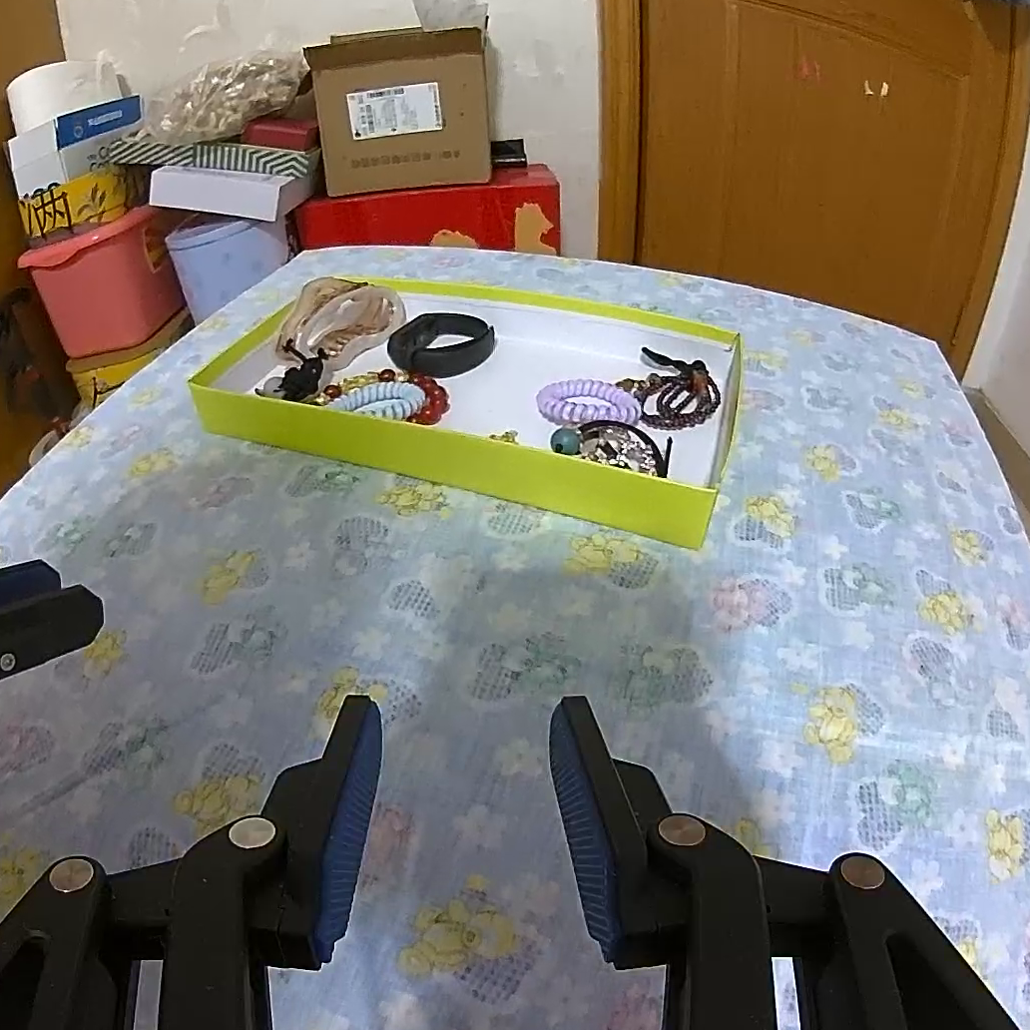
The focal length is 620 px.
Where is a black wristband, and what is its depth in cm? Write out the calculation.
Location: (412, 352)
Edge pixels: (387, 345), (495, 345)
Size in pixels = 495 − 387 = 108 px
True size ≈ 6.3 cm
Distance from the camera = focal length × true size ÷ size in pixels = 620 × 6.3 ÷ 108 = 36.2 cm
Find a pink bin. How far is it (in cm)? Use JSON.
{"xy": [107, 284], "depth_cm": 74.2}
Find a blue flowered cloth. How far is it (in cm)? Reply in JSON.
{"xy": [839, 677], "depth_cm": 19.4}
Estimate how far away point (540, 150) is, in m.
0.858
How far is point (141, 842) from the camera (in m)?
0.169
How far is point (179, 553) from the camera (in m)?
0.262
